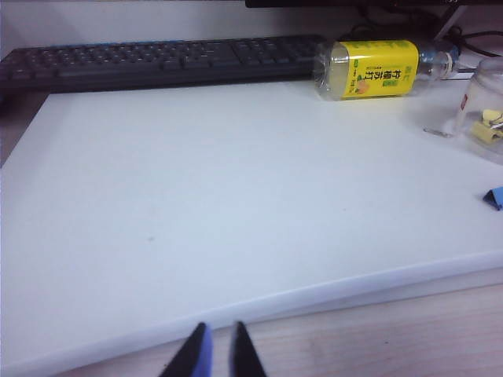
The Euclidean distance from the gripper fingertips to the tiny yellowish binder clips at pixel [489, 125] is 340mm.
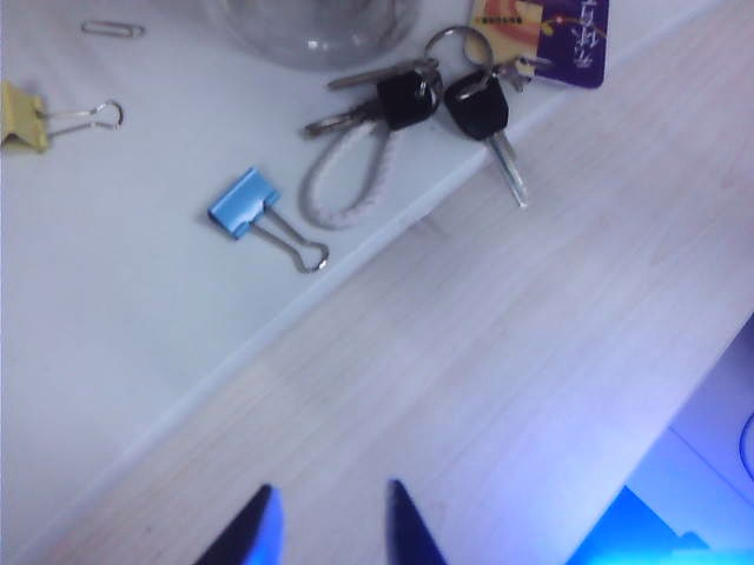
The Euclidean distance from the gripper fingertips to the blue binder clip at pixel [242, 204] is 142mm.
